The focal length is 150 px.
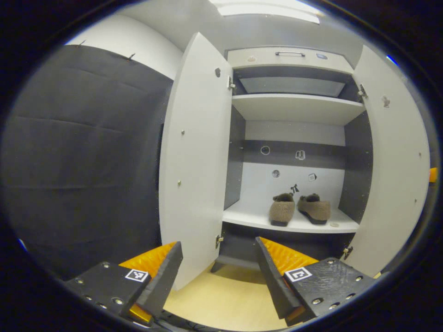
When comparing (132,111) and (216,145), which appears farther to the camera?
(132,111)

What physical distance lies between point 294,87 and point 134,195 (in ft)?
4.238

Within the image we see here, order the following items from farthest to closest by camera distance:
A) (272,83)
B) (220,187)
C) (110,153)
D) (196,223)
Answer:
(110,153) > (272,83) > (220,187) > (196,223)

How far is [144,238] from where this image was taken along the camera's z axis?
0.980 m

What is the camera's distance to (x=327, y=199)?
1.955 feet

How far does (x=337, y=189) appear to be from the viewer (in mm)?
576

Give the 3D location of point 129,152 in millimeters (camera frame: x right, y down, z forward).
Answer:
(-646, -112, 897)

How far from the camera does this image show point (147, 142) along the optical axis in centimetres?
103.6

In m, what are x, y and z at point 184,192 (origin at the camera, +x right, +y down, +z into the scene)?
(-0.077, 0.062, 0.296)

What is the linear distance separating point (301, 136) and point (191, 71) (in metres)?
0.611

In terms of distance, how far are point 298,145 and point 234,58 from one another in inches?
21.74

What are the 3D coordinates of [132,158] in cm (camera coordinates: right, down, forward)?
(-63.5, -6.8, 92.0)

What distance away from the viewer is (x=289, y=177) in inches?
26.62

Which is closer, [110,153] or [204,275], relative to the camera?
[204,275]

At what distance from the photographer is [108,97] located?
0.666 metres

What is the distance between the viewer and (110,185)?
2.532 ft

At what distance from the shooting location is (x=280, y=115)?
2.058ft

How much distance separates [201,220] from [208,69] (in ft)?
1.568

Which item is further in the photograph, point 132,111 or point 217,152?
point 132,111

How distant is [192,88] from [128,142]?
843mm

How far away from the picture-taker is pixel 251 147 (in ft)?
2.424

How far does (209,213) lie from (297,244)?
50.8 cm

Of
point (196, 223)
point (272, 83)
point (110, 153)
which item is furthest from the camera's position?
point (110, 153)
